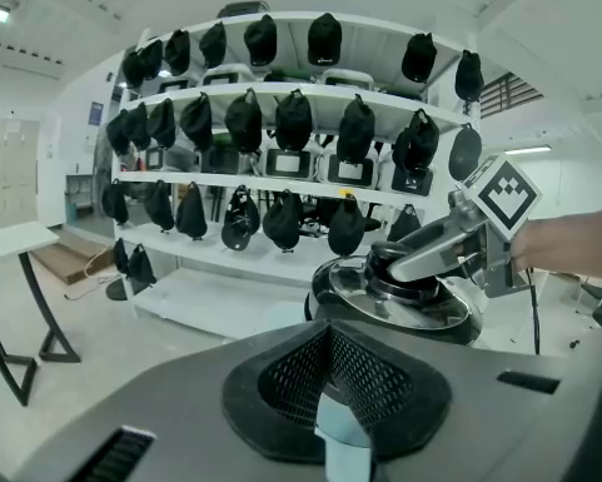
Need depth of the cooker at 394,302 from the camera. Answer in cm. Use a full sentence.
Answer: From where the picture was taken, the cooker at 394,302 is about 20.7 centimetres away.
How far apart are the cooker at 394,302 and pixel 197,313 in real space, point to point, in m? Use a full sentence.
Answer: As the crow flies, the cooker at 394,302 to pixel 197,313 is 1.300 metres.
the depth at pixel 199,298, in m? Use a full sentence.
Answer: The camera sees pixel 199,298 at a depth of 1.299 metres.
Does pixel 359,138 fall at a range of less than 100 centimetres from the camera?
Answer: yes
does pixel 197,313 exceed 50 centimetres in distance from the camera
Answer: yes
